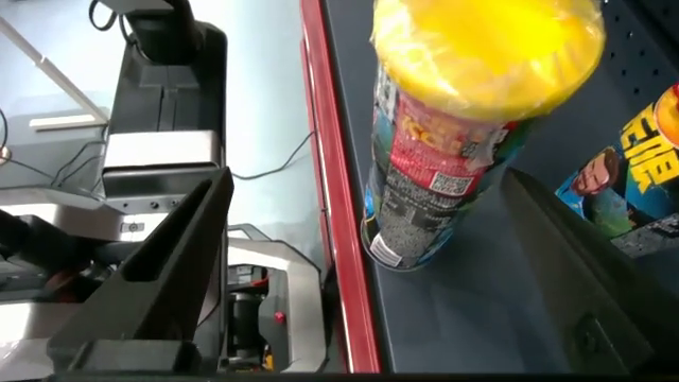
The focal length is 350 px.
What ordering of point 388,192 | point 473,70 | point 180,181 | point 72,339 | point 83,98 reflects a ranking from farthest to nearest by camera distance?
point 83,98, point 180,181, point 388,192, point 473,70, point 72,339

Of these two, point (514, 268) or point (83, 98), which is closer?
point (514, 268)

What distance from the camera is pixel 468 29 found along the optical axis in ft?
0.302

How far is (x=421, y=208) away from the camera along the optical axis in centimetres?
15.2

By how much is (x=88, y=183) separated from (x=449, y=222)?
1568 millimetres

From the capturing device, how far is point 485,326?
26.7cm

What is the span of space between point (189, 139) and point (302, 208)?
83.9 centimetres

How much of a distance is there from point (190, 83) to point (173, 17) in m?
0.086

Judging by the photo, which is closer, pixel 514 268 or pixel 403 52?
pixel 403 52

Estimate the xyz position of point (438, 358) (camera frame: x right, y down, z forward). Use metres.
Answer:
(0.077, 0.127, 0.259)

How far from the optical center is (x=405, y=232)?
0.186 meters

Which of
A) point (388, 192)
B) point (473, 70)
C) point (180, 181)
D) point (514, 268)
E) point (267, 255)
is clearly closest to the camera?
point (473, 70)

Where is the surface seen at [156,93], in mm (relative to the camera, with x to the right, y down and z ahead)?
(-252, -134, 483)

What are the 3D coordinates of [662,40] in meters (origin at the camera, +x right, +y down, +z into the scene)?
(0.313, -0.142, 0.328)

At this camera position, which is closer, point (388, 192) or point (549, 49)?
point (549, 49)

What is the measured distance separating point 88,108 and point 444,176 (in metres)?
1.686

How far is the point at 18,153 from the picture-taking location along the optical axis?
56.26 inches

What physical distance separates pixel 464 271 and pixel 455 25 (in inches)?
9.22

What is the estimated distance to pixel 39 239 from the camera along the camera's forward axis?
282mm

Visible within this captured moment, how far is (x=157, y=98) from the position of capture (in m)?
0.480

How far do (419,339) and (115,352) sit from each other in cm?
24.3

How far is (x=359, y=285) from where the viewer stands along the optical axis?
0.288 m

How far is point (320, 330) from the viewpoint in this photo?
2.981 feet
